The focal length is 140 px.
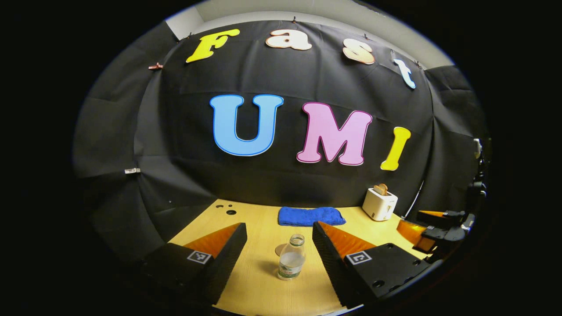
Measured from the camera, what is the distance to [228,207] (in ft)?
2.277

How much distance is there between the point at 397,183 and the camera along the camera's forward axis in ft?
2.274

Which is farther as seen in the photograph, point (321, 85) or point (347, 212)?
point (347, 212)

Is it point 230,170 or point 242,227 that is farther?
point 230,170

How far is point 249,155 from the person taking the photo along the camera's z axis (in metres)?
0.620

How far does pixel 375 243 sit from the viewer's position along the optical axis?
41.5 cm

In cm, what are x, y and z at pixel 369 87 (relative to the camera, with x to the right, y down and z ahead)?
(45.2, -44.3, 55.0)

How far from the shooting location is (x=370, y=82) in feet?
1.780

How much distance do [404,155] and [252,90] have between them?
94.4cm

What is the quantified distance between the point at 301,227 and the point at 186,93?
94.4 centimetres

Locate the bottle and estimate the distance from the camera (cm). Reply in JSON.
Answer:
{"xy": [291, 262], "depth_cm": 23.8}

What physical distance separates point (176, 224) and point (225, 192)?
37.6 centimetres

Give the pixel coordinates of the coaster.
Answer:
[280, 249]

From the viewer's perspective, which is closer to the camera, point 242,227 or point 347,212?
point 242,227

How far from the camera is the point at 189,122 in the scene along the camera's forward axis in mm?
557

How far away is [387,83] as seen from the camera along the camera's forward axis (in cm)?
53.3

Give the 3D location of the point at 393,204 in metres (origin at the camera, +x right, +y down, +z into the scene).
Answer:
(0.598, 0.274, 0.568)

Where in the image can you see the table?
(263, 289)

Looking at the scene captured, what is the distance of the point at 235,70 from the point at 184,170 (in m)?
0.636

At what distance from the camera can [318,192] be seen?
2.308 ft
